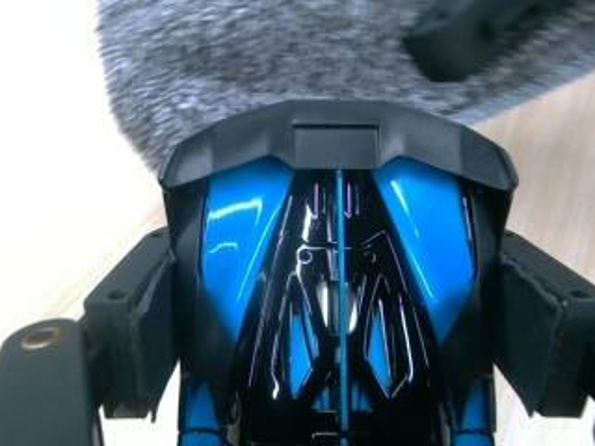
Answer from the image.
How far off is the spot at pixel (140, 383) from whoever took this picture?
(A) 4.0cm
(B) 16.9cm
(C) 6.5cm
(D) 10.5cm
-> (C)
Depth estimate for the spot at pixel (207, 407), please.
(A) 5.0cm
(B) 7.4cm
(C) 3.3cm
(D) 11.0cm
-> (B)
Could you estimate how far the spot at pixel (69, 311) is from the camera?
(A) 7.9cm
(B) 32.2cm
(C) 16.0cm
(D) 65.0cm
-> (C)
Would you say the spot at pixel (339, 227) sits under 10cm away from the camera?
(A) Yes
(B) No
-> (A)
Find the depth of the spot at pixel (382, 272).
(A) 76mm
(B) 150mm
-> (A)
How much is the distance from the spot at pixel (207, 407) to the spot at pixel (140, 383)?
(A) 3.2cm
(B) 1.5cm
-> (B)
